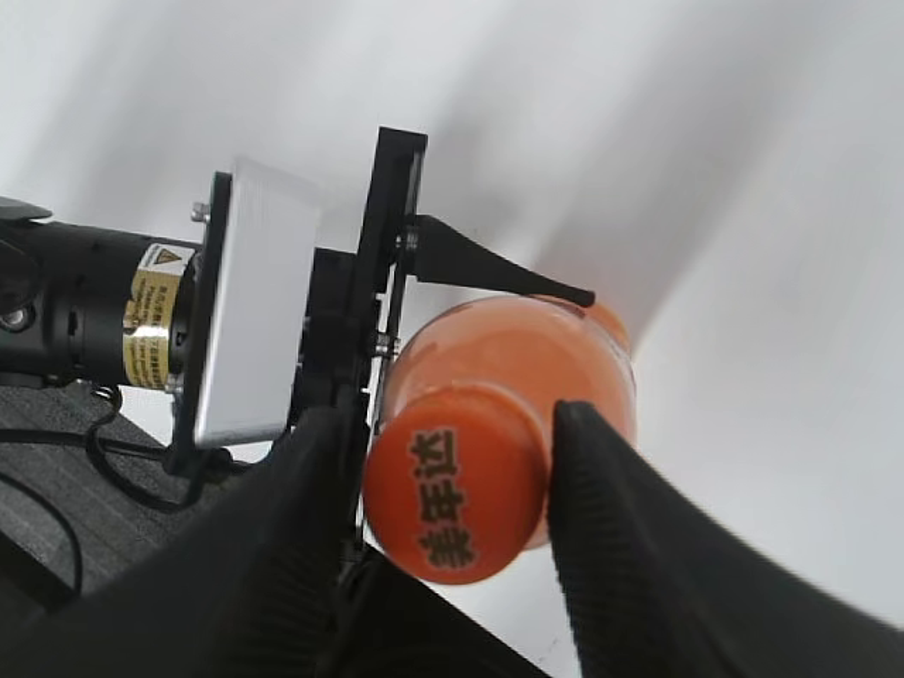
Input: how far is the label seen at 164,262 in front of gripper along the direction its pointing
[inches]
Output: 5.1
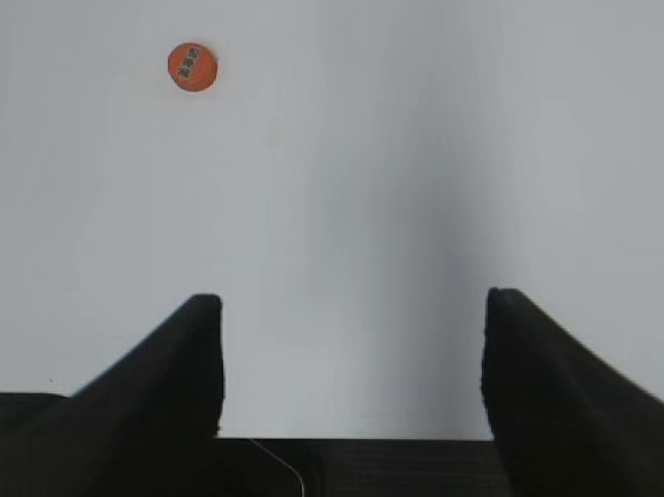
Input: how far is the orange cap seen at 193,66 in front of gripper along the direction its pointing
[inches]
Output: 11.2
